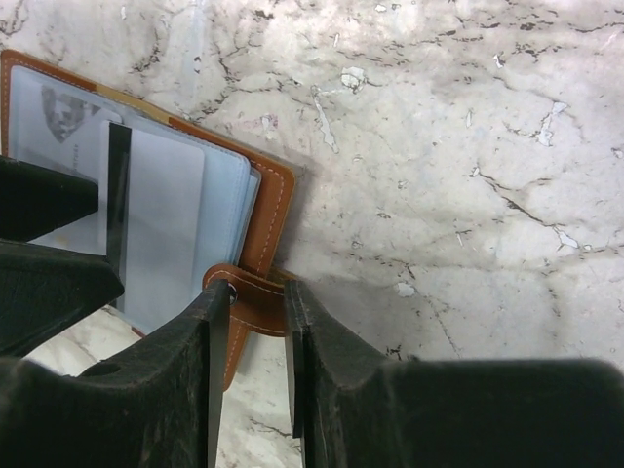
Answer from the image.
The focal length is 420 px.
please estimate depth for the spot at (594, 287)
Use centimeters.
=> 13.0 centimeters.
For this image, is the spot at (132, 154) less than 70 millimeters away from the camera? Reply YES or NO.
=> NO.
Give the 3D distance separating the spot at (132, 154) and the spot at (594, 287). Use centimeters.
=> 16.5 centimeters.
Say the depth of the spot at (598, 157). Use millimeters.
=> 122 millimeters.
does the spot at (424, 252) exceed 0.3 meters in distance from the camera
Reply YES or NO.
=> NO.
